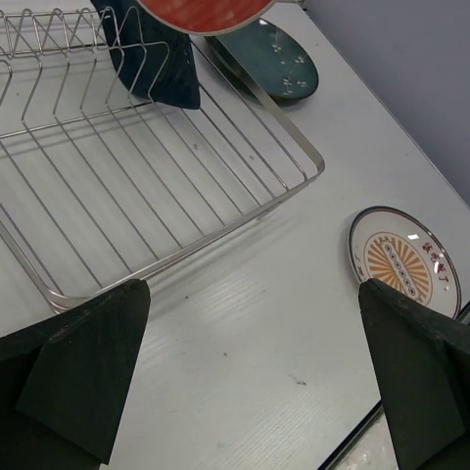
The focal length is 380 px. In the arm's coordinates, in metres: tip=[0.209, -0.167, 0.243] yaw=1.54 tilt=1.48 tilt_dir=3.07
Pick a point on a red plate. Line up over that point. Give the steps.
Red plate: pixel (193, 17)
Going straight down, the gripper lands at: (147, 395)
Offset right in the picture ≈ -0.038 m, ignoring height (the point only appears right of the landing spot because of the viewpoint)
Offset up in the picture ≈ 0.286 m
Picture right, in the arm's axes = (cos(yaw), sin(yaw)) = (cos(1.54), sin(1.54)) = (0.031, 1.000)
Picture up, in the arm's axes = (-sin(yaw), cos(yaw)) = (-1.000, 0.031)
Move = offset right × picture right + offset up × picture up = -0.038 × (0.031, 1.000) + 0.286 × (-1.000, 0.031) = (-0.287, -0.029) m
Target = tip + move = (0.209, -0.167) + (-0.287, -0.029) = (-0.078, -0.196) m
Distance to move = √((-0.287)² + (-0.029)²) = 0.288 m
Lined up before moving (within 0.02 m)? 0.288 ≥ 0.02, so no
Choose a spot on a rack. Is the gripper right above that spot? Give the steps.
Rack: pixel (104, 185)
Going straight down, the gripper lands at: (147, 395)
Offset right in the picture ≈ -0.080 m
Offset up in the picture ≈ 0.205 m
Picture right, in the arm's axes = (cos(yaw), sin(yaw)) = (cos(1.54), sin(1.54)) = (0.031, 1.000)
Picture up, in the arm's axes = (-sin(yaw), cos(yaw)) = (-1.000, 0.031)
Move = offset right × picture right + offset up × picture up = -0.080 × (0.031, 1.000) + 0.205 × (-1.000, 0.031) = (-0.207, -0.074) m
Target = tip + move = (0.209, -0.167) + (-0.207, -0.074) = (0.002, -0.241) m
Distance to move = √((-0.207)² + (-0.074)²) = 0.220 m
Lined up (within 0.02 m)? 0.220 ≥ 0.02, so no
